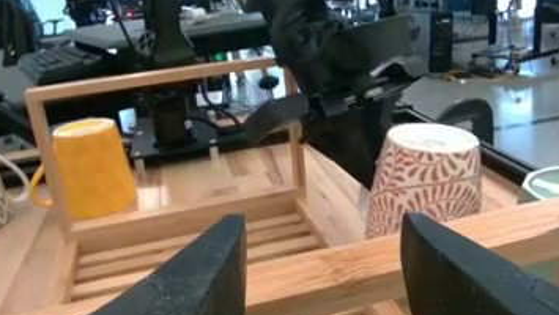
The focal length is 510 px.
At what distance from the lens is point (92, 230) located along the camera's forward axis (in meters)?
0.500

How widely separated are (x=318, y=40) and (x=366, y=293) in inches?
9.95

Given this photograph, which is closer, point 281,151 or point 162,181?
point 162,181

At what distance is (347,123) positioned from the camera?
41.9 cm

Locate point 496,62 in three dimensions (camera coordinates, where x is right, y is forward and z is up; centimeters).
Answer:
(196.4, 454.9, 86.1)

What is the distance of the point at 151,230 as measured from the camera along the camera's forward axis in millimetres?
519

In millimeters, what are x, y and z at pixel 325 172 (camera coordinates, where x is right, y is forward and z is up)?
(58, 650, -19)

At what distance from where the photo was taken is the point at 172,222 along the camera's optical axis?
0.523 metres

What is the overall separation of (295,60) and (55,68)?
904 millimetres

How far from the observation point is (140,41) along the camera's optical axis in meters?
0.708

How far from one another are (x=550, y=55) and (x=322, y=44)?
5002 millimetres

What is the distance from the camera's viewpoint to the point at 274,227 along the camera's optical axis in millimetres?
523

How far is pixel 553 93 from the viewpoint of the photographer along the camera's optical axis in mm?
3982

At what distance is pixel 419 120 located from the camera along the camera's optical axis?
76.3 centimetres

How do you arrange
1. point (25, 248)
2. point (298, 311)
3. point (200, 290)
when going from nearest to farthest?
point (200, 290)
point (298, 311)
point (25, 248)

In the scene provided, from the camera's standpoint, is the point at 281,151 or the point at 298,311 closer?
the point at 298,311

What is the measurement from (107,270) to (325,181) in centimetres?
27.1

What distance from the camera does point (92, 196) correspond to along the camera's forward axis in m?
0.589

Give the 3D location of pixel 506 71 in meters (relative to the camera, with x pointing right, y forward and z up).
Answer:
(2.071, 4.597, 0.784)

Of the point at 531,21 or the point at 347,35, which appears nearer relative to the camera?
the point at 347,35

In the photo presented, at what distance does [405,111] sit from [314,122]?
40.9 centimetres

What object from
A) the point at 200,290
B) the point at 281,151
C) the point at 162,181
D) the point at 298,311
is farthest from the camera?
the point at 281,151
